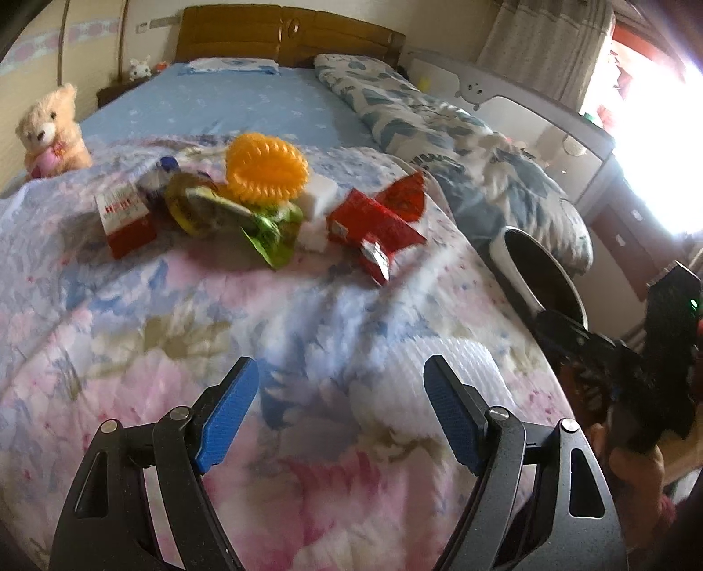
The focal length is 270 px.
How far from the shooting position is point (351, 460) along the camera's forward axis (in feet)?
0.456

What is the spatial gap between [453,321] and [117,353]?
272mm

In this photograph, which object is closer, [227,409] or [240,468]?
[227,409]

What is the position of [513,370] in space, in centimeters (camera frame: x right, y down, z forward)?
(16.4, 7.6, 20.8)

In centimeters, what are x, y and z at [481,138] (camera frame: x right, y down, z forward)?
(44.4, -46.7, 66.4)

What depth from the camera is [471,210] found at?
39.7 cm

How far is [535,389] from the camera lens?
7.81 inches

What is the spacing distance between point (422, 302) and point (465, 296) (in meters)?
0.059

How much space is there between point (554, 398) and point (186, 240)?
1.274 ft

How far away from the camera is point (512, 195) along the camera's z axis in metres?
0.434

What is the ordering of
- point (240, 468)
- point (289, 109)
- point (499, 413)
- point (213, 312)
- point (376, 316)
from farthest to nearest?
point (289, 109)
point (376, 316)
point (213, 312)
point (240, 468)
point (499, 413)

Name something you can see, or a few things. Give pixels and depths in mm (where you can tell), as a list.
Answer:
- wooden headboard [286, 36]
- teddy bear [48, 127]
- red wrapper [373, 228]: 226 mm
- white-rimmed bin [540, 271]: 377 mm
- small red-and-white box [125, 217]: 179 mm
- green wrapper [272, 228]: 211 mm

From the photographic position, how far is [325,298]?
21.2 centimetres

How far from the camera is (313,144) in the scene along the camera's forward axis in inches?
23.70

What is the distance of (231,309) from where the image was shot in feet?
0.607

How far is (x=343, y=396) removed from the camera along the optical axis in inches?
6.50

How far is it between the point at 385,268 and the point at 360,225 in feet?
0.142

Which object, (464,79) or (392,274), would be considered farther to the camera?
(464,79)
